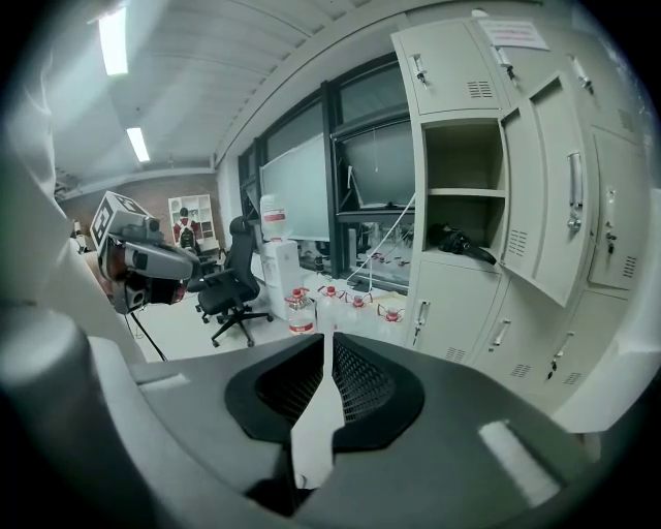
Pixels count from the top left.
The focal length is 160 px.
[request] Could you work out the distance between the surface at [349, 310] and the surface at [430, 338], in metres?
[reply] Roughly 0.60 metres in a straight line.
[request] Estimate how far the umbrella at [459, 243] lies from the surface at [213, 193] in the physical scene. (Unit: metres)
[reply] I'd say 4.77 metres.
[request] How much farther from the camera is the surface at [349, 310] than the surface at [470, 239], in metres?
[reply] Around 0.42 metres, I think.
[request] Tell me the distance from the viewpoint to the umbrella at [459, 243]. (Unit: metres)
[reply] Roughly 0.41 metres from the viewpoint.
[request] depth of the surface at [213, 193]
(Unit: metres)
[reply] It's roughly 3.28 metres from the lens.
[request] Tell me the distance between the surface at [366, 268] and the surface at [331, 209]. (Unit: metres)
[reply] About 0.74 metres, straight-line.
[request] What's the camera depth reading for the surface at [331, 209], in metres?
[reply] Roughly 1.51 metres from the viewpoint.
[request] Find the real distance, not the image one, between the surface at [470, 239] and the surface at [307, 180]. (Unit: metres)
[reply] Estimated: 1.73 metres.
